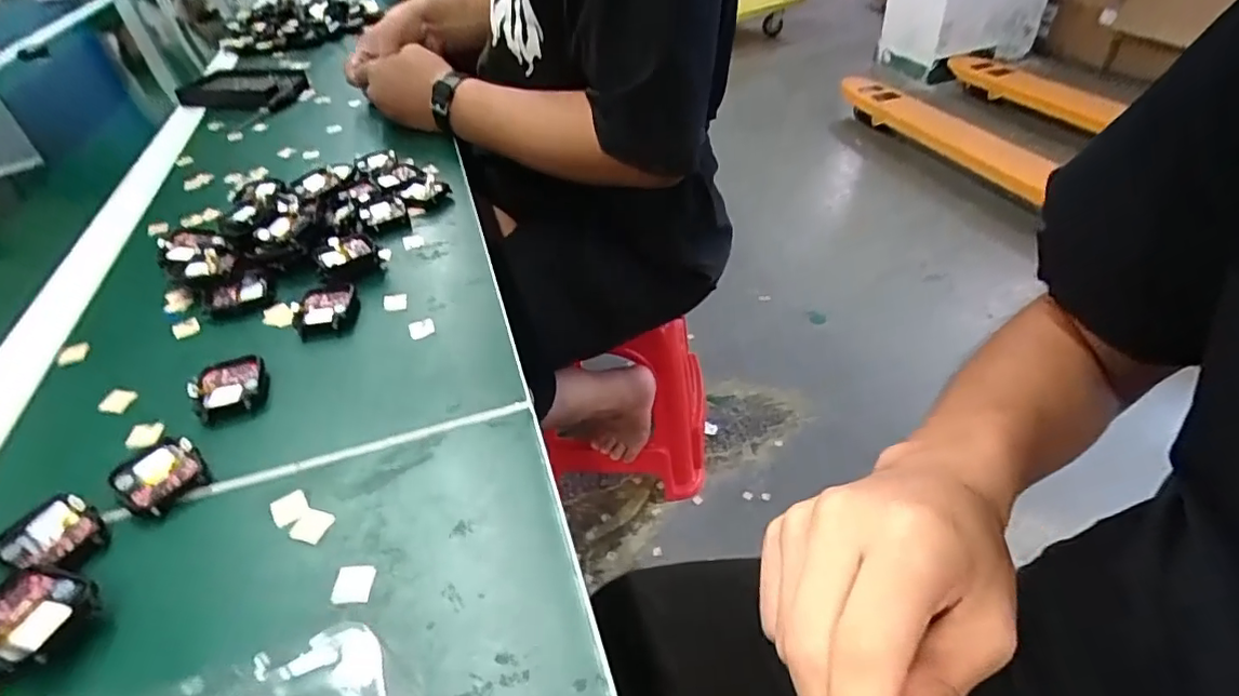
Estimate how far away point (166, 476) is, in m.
0.31
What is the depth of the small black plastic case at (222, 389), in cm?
37.3
